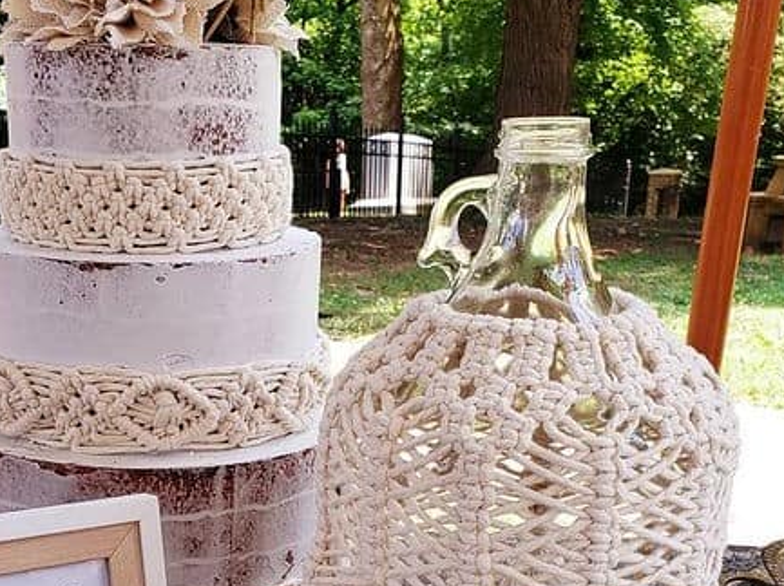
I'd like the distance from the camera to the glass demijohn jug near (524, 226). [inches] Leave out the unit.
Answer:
29.2
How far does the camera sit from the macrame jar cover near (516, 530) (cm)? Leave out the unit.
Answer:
70.4
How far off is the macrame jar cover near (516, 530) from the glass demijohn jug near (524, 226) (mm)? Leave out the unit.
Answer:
135
